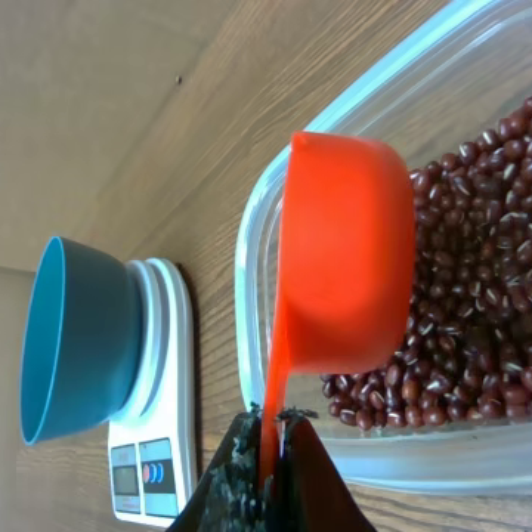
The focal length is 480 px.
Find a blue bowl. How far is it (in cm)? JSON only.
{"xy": [83, 325], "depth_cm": 33.4}
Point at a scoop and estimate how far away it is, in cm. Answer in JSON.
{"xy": [345, 238], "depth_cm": 10.2}
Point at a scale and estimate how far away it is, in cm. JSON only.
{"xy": [151, 438], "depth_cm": 37.7}
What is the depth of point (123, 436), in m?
0.427
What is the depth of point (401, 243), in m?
0.106
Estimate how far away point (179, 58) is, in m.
0.502
